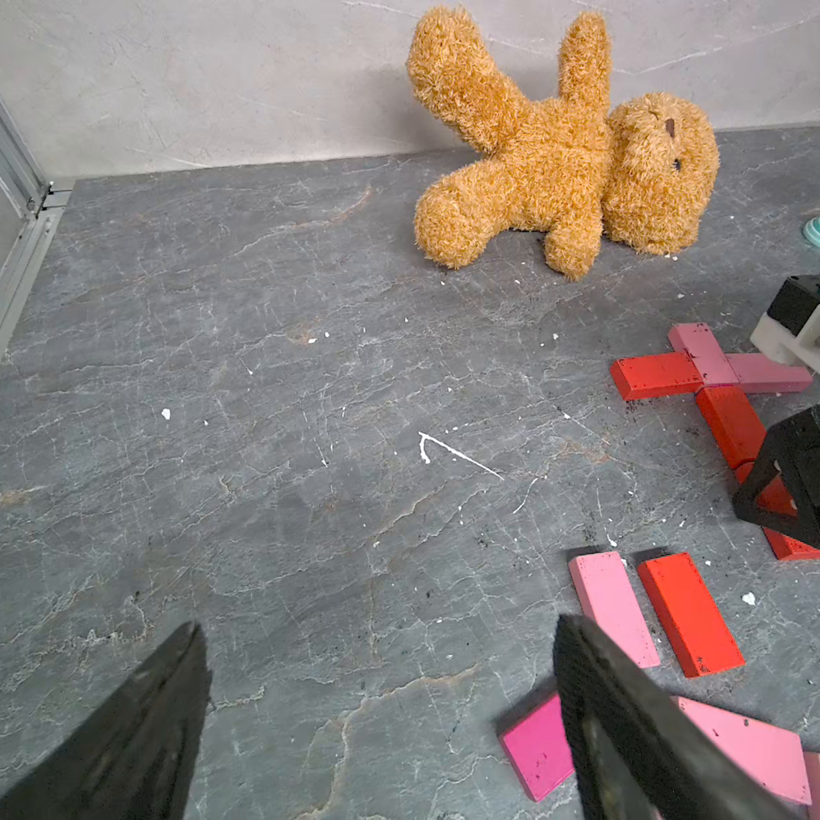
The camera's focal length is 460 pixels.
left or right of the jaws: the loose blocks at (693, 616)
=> right
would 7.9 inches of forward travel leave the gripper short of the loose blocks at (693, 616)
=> no
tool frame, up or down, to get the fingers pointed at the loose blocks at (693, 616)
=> down
